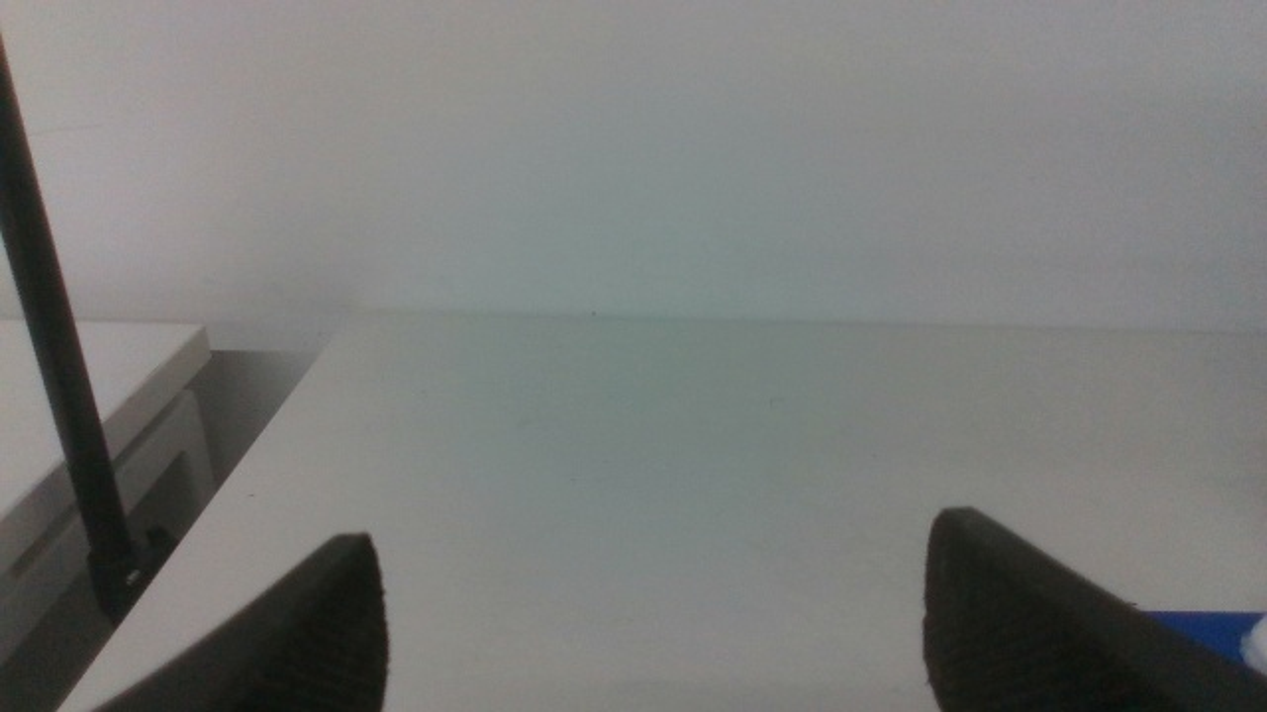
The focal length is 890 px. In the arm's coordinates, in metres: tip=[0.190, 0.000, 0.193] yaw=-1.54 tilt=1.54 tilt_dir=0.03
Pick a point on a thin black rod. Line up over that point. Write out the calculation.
Thin black rod: at (60, 376)
Spot straight below the gripper: below the image
Gap right in the image ~ -0.272 m
Gap up in the image ~ 0.298 m
Image right, in the arm's axes = (cos(yaw), sin(yaw)) = (cos(-1.54), sin(-1.54)) = (0.031, -1.000)
Image up, in the arm's axes = (-sin(yaw), cos(yaw)) = (1.000, 0.031)
Move = gap right * image right + gap up * image up = -0.272 * (0.031, -1.000) + 0.298 * (1.000, 0.031) = (0.290, 0.281) m
New position = tip + move = (0.190, 0.000) + (0.290, 0.281) = (0.480, 0.281) m
Length of the move = sqrt(0.290**2 + 0.281**2) = 0.404 m
Lined up before moving (within 0.02 m)? 0.404 >= 0.02, so no
